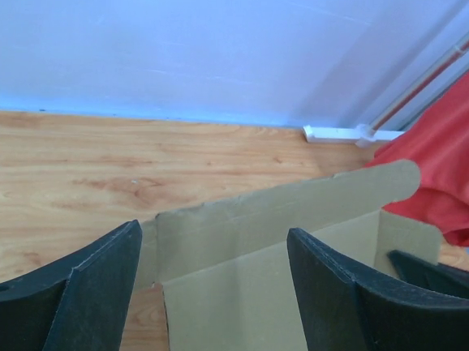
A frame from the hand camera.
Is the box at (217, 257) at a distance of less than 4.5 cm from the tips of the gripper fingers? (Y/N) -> N
